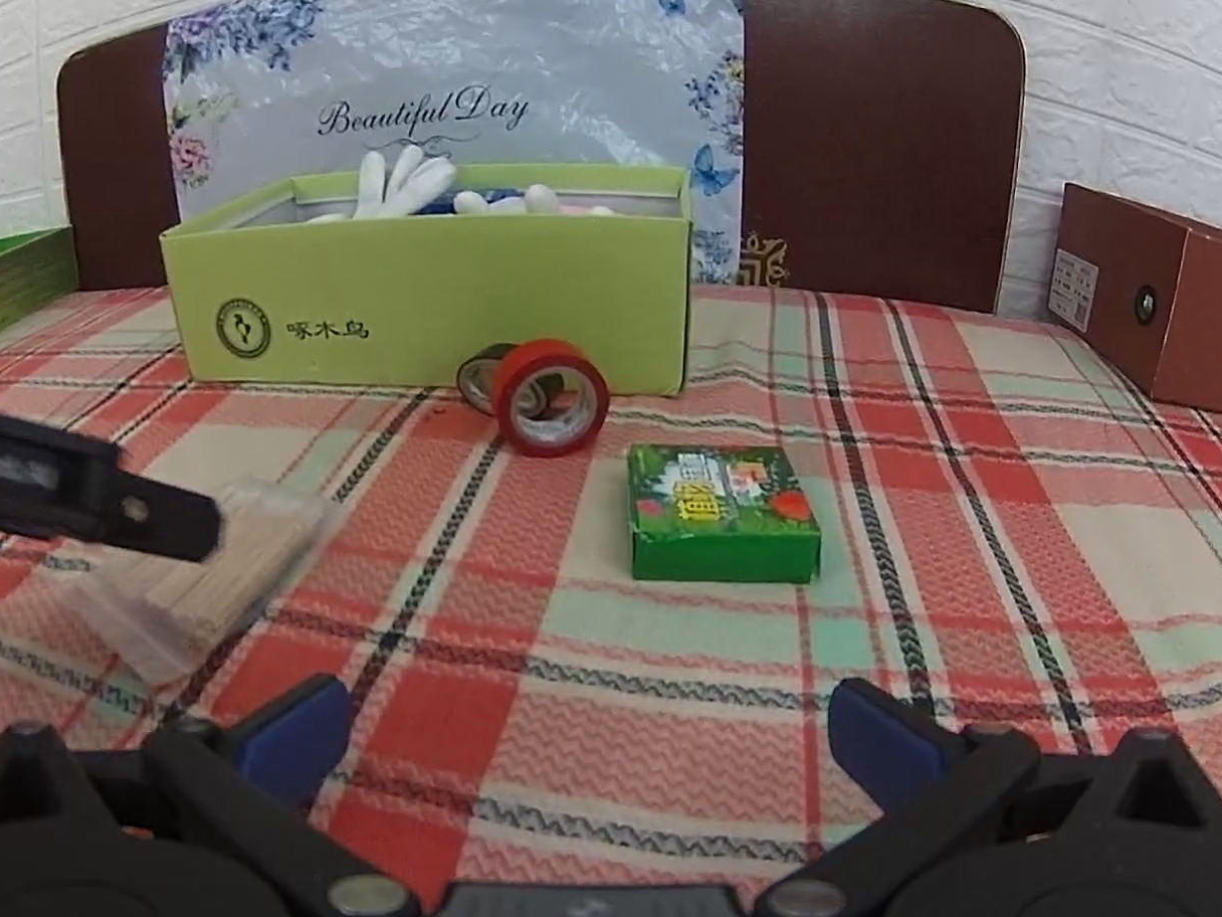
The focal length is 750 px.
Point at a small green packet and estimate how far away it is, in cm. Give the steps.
Pixel: (721, 511)
Edge pixels: (629, 512), (814, 516)
Span in pixels = √((814 - 629)² + (516 - 512)²) = 185 px
True span ≈ 6.2 cm
Distance from the camera = focal length × true span / span in pixels = 750 × 6.2 / 185 = 25.1 cm
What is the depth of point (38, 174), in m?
0.585
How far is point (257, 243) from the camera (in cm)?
33.2
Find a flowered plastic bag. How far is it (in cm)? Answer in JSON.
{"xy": [444, 99], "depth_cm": 49.3}
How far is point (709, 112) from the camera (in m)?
0.473
